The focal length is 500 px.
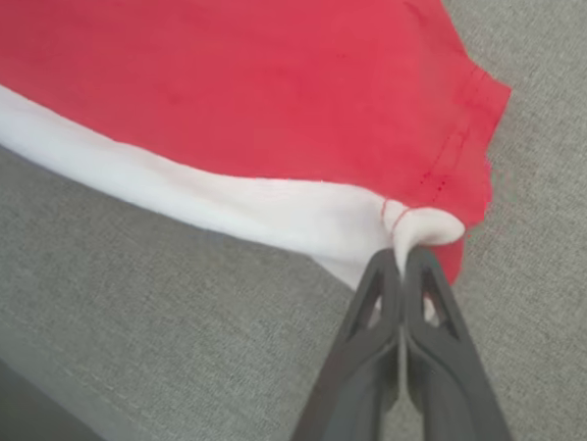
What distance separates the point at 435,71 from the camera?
19.6 cm

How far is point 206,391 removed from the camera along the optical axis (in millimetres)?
193

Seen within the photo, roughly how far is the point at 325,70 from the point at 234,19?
4.9 centimetres

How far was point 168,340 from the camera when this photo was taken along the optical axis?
7.91 inches

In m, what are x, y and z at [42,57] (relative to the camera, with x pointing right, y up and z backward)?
(-0.096, 0.064, -0.226)

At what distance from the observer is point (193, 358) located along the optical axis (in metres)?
0.197

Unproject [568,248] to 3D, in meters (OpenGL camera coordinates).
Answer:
(0.112, -0.011, -0.187)

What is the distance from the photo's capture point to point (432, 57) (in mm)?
199

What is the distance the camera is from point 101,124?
21.1 centimetres

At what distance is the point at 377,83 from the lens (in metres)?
0.194

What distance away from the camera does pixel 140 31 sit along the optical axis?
0.757ft

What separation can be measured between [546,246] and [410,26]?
0.106 metres

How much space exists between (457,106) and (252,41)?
0.293ft

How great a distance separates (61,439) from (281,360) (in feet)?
0.284

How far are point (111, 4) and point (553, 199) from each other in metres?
0.205

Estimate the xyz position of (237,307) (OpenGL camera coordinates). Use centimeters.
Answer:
(-2.1, -3.4, -20.0)

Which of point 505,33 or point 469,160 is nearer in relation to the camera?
point 469,160

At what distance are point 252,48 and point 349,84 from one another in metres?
0.046

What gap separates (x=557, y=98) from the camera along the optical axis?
20.6 cm

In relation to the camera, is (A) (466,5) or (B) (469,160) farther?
(A) (466,5)
